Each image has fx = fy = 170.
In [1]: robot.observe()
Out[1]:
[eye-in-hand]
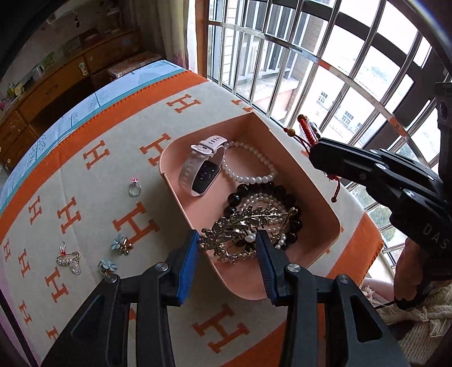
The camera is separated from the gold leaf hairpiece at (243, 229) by 11.8 centimeters.
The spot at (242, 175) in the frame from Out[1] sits 21.3 centimeters from the camera.
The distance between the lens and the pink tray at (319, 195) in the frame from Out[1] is 16.3 centimeters.
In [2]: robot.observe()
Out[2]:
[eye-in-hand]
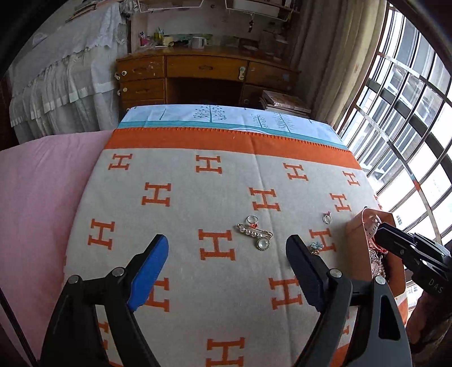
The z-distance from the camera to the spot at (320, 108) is 71.3 centimeters.
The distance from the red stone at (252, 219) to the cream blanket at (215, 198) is 6.7 centimeters.
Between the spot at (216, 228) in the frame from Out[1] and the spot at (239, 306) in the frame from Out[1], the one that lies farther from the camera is the spot at (239, 306) in the frame from Out[1].
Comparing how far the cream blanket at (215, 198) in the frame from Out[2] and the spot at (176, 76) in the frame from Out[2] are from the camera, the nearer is the cream blanket at (215, 198) in the frame from Out[2].
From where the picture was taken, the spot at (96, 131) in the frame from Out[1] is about 24.2 centimeters away.
